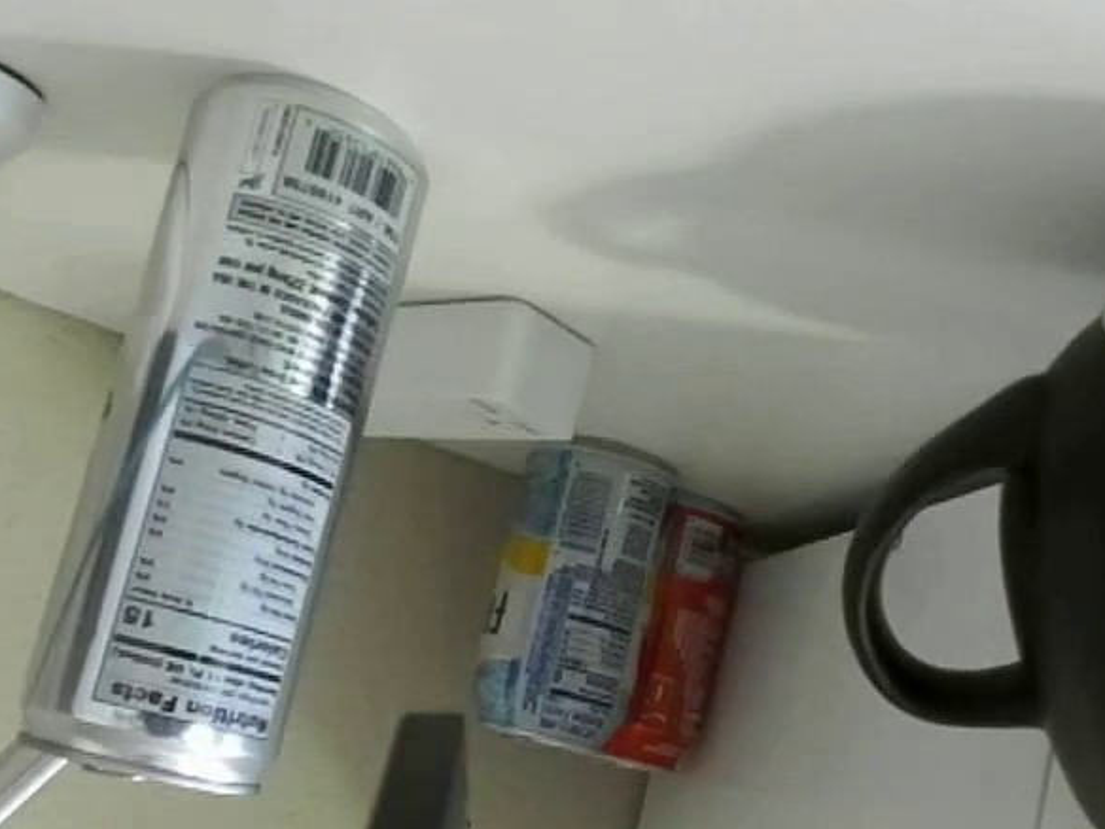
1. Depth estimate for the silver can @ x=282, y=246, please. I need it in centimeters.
The depth is 29.6 centimeters.
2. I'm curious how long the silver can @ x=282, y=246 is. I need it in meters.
About 0.151 meters, I think.
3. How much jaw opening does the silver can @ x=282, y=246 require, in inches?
roughly 2.0 inches
